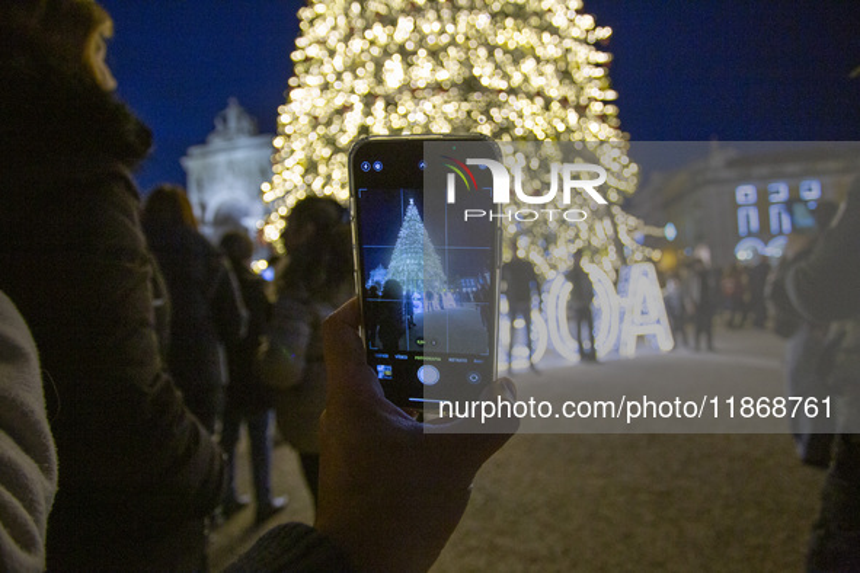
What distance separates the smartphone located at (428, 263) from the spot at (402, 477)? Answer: Roughly 0.120 m.
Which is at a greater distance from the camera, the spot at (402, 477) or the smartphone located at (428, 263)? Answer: The smartphone located at (428, 263) is more distant.
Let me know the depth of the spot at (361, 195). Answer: It's about 0.355 m away.
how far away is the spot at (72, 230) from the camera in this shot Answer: It's about 0.354 m away.
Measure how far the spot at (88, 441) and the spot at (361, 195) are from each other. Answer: Close to 0.216 m.
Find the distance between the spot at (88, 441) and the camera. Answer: It's roughly 0.359 m from the lens.
